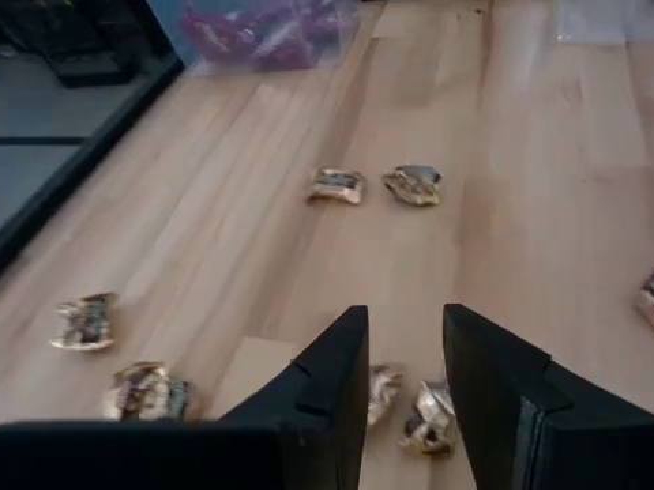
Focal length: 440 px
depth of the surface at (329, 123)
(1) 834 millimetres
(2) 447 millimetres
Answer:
(2) 447 millimetres
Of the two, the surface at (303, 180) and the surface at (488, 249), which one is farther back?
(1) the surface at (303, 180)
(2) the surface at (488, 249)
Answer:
(1) the surface at (303, 180)
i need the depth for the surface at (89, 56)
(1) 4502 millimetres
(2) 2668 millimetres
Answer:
(2) 2668 millimetres
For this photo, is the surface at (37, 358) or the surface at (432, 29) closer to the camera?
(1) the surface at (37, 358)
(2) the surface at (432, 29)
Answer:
(1) the surface at (37, 358)
